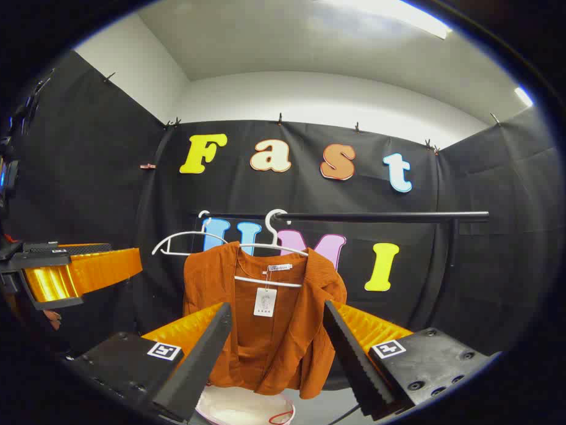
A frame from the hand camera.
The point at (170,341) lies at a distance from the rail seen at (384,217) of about 329 millimeters.
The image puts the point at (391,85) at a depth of 1672 millimeters.
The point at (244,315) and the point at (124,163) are 1137 millimeters apart.
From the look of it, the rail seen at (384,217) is 292 millimeters from the camera.
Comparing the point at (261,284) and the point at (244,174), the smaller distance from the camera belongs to the point at (261,284).
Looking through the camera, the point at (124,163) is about 833 millimeters away.
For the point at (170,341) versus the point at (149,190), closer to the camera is the point at (170,341).
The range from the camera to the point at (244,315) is 436 millimeters.
